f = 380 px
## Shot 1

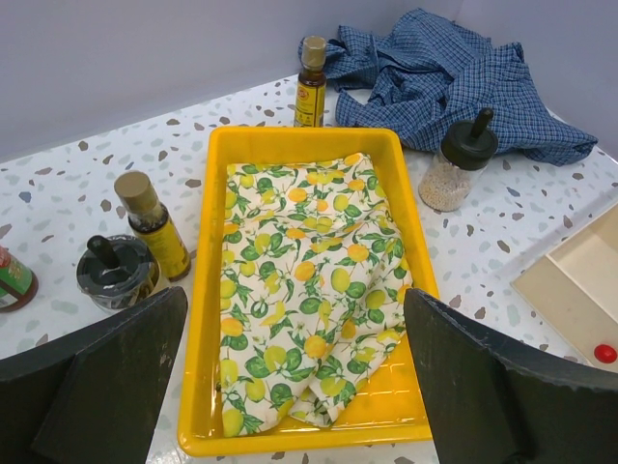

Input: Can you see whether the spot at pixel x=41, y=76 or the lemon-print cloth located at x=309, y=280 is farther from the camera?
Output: the spot at pixel x=41, y=76
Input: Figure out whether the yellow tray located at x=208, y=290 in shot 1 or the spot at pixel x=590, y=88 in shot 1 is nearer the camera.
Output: the yellow tray located at x=208, y=290 in shot 1
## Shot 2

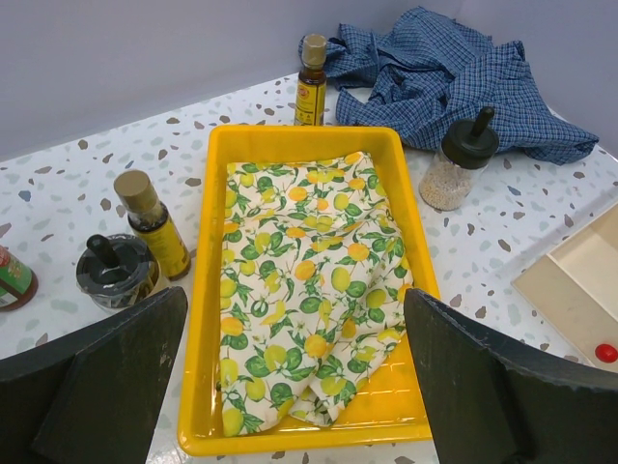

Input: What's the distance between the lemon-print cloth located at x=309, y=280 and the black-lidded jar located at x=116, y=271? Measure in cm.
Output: about 17.7 centimeters
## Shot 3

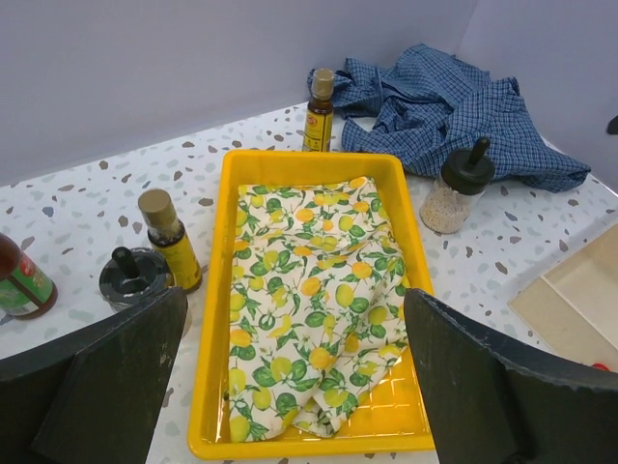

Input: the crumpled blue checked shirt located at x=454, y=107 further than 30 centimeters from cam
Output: yes
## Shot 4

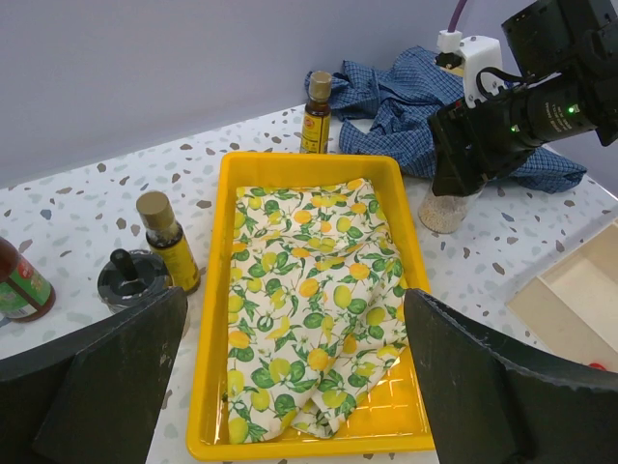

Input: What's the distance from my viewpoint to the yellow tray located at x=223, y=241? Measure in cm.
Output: about 44.4 centimeters
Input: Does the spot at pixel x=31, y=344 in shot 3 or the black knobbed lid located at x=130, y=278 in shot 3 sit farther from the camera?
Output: the spot at pixel x=31, y=344 in shot 3
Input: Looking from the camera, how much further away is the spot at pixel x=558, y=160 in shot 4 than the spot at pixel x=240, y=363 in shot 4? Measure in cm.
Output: about 20.0 centimeters
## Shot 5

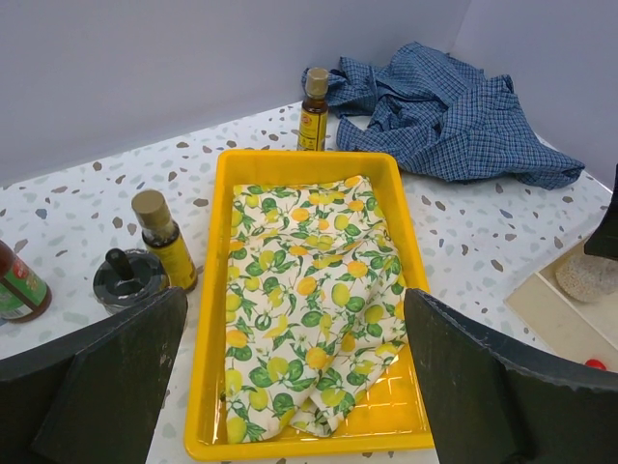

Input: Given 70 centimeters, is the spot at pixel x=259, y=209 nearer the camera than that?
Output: yes
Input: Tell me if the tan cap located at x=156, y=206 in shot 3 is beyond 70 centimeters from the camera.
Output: no
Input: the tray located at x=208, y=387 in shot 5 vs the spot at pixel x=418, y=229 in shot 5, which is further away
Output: the spot at pixel x=418, y=229 in shot 5
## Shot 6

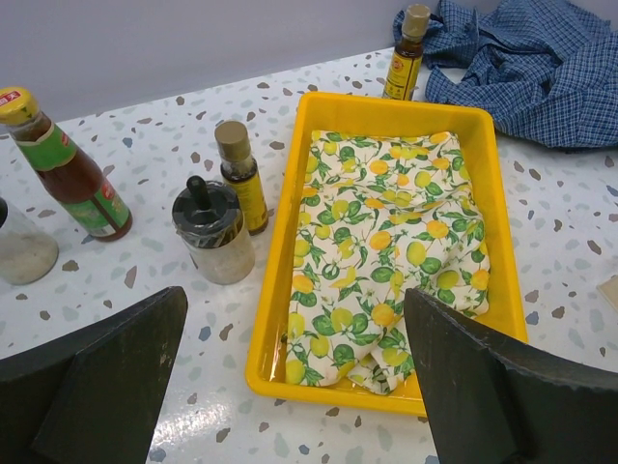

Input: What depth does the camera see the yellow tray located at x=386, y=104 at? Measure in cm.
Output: about 48.4 centimeters
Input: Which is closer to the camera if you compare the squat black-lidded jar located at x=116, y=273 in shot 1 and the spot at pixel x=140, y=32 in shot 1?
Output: the squat black-lidded jar located at x=116, y=273 in shot 1
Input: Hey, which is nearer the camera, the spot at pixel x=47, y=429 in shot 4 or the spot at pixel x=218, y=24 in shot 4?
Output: the spot at pixel x=47, y=429 in shot 4
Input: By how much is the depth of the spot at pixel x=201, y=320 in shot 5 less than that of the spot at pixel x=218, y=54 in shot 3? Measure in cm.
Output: 21.4 centimeters
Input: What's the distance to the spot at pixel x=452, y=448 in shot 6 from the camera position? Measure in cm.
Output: about 10.0 centimeters
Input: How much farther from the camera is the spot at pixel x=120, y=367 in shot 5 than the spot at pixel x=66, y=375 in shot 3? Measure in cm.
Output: 2.1 centimeters
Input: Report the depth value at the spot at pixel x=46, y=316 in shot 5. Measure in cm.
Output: about 42.2 centimeters
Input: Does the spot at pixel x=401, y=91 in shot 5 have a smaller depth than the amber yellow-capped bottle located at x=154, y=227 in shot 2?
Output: no
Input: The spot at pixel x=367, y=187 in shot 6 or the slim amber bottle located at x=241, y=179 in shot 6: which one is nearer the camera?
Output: the slim amber bottle located at x=241, y=179 in shot 6
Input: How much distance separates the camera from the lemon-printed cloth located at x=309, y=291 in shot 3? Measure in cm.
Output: about 41.1 centimeters
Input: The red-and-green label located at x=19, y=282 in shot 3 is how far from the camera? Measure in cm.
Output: about 37.6 centimeters
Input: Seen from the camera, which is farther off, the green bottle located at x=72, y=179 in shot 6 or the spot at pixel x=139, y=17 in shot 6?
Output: the spot at pixel x=139, y=17 in shot 6
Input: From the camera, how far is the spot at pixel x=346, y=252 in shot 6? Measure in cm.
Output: about 40.4 centimeters
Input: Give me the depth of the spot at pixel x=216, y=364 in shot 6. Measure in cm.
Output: about 37.8 centimeters
